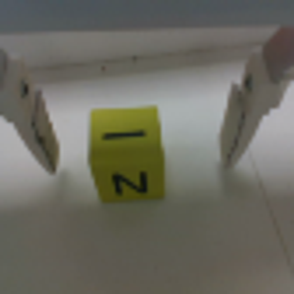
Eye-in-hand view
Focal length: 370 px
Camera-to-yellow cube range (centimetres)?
16.6 cm
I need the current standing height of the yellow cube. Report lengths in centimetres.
3.4 cm
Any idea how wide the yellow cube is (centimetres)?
3.2 cm
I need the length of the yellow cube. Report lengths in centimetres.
4.6 cm
